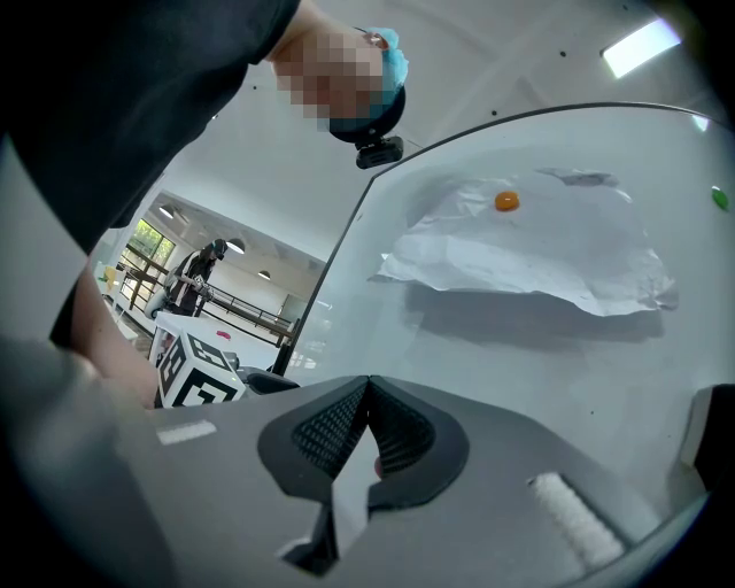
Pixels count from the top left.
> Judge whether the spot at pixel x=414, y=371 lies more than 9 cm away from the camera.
Yes
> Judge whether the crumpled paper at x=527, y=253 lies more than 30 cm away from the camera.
No
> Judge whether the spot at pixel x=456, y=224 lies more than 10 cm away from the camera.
Yes
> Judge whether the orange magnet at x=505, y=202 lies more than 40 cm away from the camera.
No
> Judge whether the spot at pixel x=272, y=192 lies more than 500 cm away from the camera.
No
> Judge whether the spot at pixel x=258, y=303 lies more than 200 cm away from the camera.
Yes
